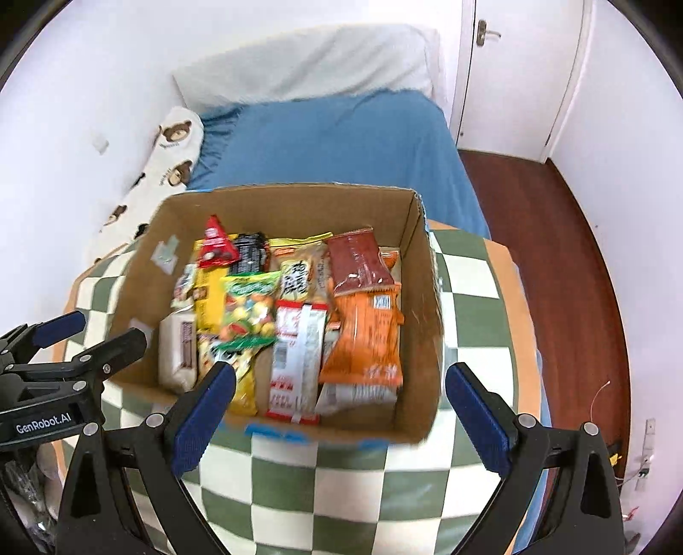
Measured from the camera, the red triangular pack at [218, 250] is 0.291 m away.
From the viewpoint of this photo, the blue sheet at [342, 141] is 0.984 m away.
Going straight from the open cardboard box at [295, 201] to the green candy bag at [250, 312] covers 0.137 m.
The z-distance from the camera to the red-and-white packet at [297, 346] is 0.280 m.
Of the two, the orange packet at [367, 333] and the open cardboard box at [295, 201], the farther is the open cardboard box.
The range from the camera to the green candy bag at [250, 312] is 0.273 m.
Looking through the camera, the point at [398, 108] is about 1.048 m away.
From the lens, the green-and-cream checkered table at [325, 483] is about 0.246 m away.
